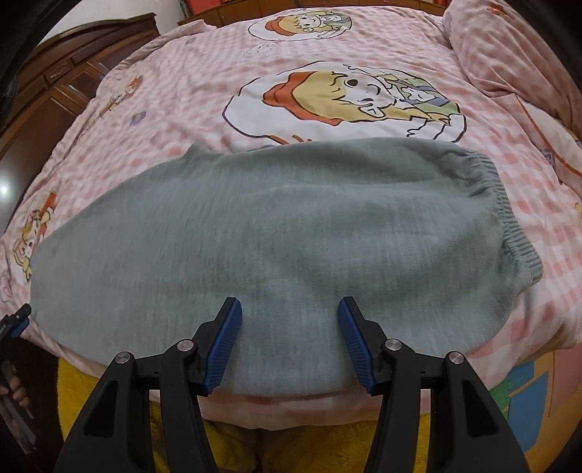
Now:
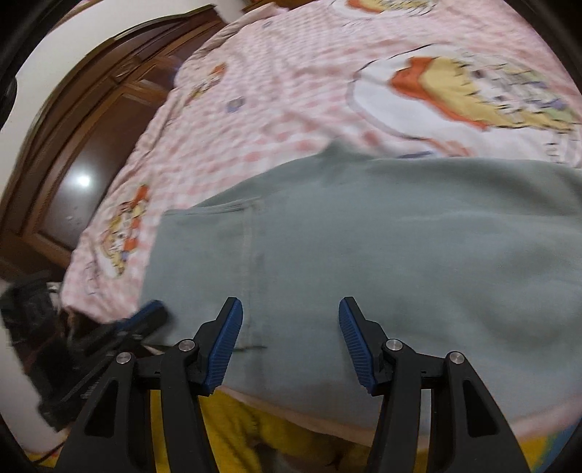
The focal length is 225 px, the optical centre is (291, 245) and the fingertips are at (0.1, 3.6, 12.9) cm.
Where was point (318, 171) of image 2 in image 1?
[179, 170]
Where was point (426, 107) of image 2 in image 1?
[288, 112]
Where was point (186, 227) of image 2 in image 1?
[70, 229]
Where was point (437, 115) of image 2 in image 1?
[295, 118]
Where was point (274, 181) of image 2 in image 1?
[144, 180]
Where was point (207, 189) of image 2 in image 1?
[98, 193]
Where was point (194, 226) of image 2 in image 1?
[76, 227]
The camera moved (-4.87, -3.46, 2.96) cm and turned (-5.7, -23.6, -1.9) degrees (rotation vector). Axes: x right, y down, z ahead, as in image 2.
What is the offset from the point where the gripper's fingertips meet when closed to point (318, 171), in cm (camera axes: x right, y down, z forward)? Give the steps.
In image 1: (179, 170)
Lens distortion: too large to triangulate
Depth by eye ≈ 19.1 cm
Right of the camera ≈ 2.4 cm
Down from the camera ≈ -6.5 cm
Offset = (right, down, depth) - fingertips = (2.4, -6.5, 19.1) - (0.1, 3.6, 12.9) = (2.3, -10.1, 6.2) cm
Between the fingers? no
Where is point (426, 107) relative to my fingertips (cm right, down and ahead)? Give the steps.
In image 1: (288, 112)
Lens distortion: too large to triangulate
Depth by eye ≈ 16.3 cm
Right of the camera ≈ 13.5 cm
Down from the camera ≈ -13.8 cm
Offset = (right, down, depth) - fingertips = (13.5, -13.8, 16.3) - (0.1, 3.6, 12.9) = (13.4, -17.4, 3.4) cm
Between the fingers? no
